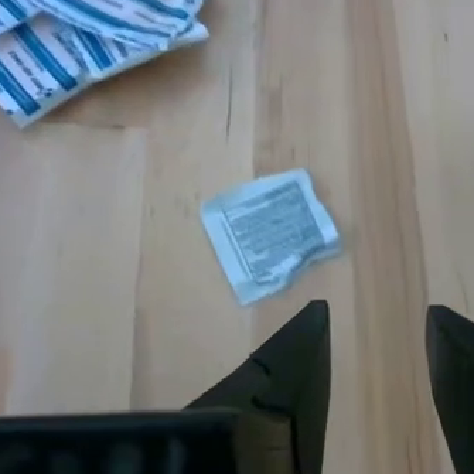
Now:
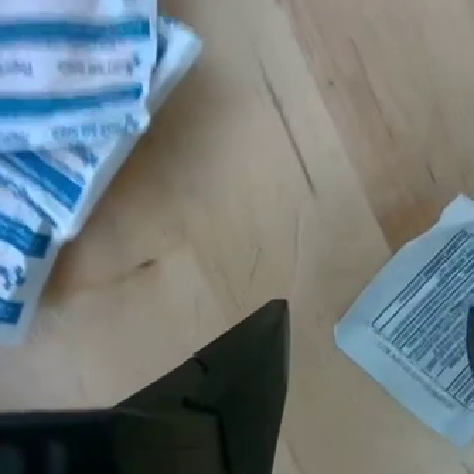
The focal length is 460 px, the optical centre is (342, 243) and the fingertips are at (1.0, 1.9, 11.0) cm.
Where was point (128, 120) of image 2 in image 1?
[155, 45]
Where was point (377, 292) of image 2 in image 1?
[235, 196]
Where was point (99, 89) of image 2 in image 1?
[149, 28]
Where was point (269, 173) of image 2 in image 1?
[209, 115]
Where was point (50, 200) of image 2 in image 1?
[92, 62]
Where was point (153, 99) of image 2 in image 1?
[172, 43]
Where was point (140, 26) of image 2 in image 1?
[183, 15]
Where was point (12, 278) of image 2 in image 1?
[43, 91]
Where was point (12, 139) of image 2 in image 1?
[92, 28]
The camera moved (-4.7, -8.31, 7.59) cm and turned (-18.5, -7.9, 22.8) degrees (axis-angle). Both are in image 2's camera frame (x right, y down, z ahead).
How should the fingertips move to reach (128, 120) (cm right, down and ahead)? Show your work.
In image 1: (155, 45)
Lens distortion: small
With the camera's turn undone = (155, 45) rotated by (18.5, 7.9, -22.8) degrees = (98, -46)
Shift in y = -46 - 120 = -166 px
Pixels from centre = -46 - 243 = -289 px
Depth = (focal length × move down - pixels from centre × move ahead) / shift = (460 × (-8.31) - (-289) × 7.59) / (-166) = (-3822.6 - (-2193.51)) / (-166) = -1629.09 / (-166) = 9.8 cm
Right of the camera = (x - centre x) × depth / focal length = (128 - 342) × 9.8 / 460 = -4.6 cm
Down from the camera = (y - centre y) × depth / focal length = (120 - 243) × 9.8 / 460 = -2.6 cm
Offset = (right, down, depth) - fingertips = (-4.6, -2.6, 9.8) - (1.0, 1.9, 11.0) = (-5.6, -4.5, -1.2) cm
Between the fingers? no
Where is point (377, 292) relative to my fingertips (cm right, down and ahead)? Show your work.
In image 1: (235, 196)
Lens distortion: small
With the camera's turn undone = (235, 196) rotated by (18.5, 7.9, -22.8) degrees = (253, 79)
Shift in y = 79 - 292 = -213 px
Pixels from centre = 79 - 243 = -164 px
Depth = (focal length × move down - pixels from centre × move ahead) / shift = (460 × (-8.31) - (-164) × 7.59) / (-213) = (-3822.6 - (-1244.76)) / (-213) = -2577.84 / (-213) = 12.1 cm
Right of the camera = (x - centre x) × depth / focal length = (377 - 342) × 12.1 / 460 = 0.9 cm
Down from the camera = (y - centre y) × depth / focal length = (292 - 243) × 12.1 / 460 = 1.3 cm
Offset = (right, down, depth) - fingertips = (0.9, 1.3, 12.1) - (1.0, 1.9, 11.0) = (-0.1, -0.6, 1.1) cm
Between the fingers? maybe
